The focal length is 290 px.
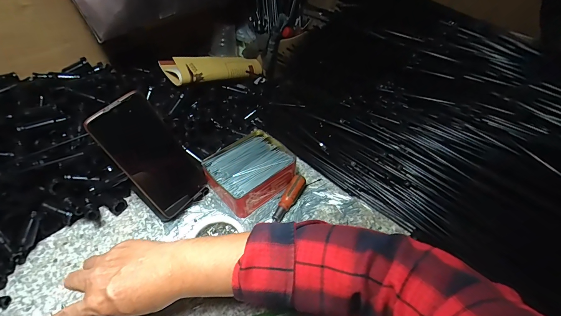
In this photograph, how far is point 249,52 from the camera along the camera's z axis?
64.6 centimetres

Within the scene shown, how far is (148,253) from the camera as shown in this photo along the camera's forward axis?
0.293 m

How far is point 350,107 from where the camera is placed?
19.64 inches

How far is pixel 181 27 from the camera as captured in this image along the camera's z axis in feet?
2.062

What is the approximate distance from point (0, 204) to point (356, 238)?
44.9 centimetres

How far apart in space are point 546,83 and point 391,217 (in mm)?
289

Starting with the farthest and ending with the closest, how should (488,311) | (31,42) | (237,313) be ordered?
(31,42), (237,313), (488,311)

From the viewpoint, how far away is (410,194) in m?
0.433

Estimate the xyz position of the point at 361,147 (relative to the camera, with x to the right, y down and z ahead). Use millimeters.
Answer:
(133, -17, 480)

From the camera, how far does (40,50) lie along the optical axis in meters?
0.499

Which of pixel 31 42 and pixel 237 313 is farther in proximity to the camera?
pixel 31 42

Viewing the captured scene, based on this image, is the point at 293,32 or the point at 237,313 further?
the point at 293,32

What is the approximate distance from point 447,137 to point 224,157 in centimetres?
34.5

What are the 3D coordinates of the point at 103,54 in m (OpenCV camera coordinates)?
(-0.343, -0.200, 0.565)

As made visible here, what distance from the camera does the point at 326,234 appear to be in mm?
276

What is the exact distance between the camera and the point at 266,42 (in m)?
0.640

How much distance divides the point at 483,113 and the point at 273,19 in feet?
1.500

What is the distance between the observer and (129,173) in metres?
0.376

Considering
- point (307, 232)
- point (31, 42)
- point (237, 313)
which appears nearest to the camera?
point (307, 232)

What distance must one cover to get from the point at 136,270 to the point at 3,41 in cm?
45.6

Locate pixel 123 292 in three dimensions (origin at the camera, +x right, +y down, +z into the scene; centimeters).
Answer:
(-14.8, 12.6, 27.4)

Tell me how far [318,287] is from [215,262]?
0.316 feet
